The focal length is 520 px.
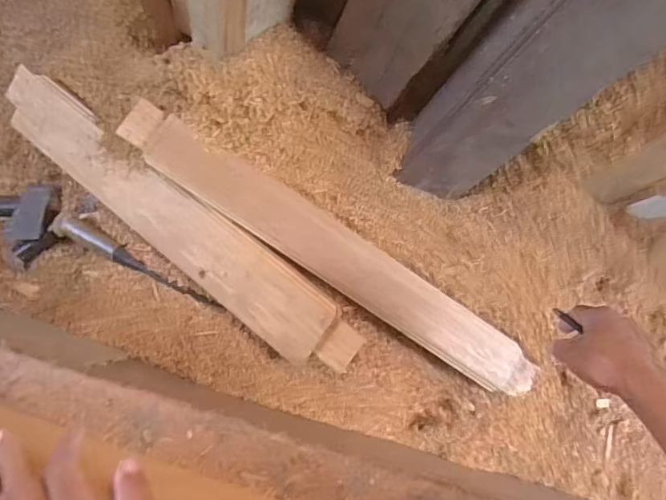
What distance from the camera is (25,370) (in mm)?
534

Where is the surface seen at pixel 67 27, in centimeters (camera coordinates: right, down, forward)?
(-45.9, -38.4, 89.8)

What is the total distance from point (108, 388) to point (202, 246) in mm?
300

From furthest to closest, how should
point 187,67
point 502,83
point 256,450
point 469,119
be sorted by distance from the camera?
point 187,67 → point 469,119 → point 502,83 → point 256,450

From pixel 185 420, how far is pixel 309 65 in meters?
0.481

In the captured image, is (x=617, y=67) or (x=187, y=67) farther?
(x=187, y=67)

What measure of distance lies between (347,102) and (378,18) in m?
0.143

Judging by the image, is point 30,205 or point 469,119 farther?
point 30,205

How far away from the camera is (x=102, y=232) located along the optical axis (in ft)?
2.788

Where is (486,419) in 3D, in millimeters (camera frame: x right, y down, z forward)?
(245, 269, 833)

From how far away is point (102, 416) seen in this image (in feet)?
1.709

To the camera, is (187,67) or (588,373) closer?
(588,373)

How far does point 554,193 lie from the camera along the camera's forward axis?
81.9 cm

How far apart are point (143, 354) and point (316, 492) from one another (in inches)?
14.92

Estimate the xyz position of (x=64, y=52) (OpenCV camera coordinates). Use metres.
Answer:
(-0.470, -0.345, 0.908)

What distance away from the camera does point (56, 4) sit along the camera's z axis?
2.914 feet

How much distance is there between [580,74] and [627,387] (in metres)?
0.315

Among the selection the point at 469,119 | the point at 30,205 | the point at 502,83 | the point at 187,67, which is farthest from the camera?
the point at 30,205

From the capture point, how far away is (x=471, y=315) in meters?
0.838

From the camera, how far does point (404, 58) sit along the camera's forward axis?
649mm

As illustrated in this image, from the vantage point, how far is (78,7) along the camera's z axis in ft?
2.809

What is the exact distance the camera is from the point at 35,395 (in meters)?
0.529

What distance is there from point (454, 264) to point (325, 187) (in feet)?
0.810
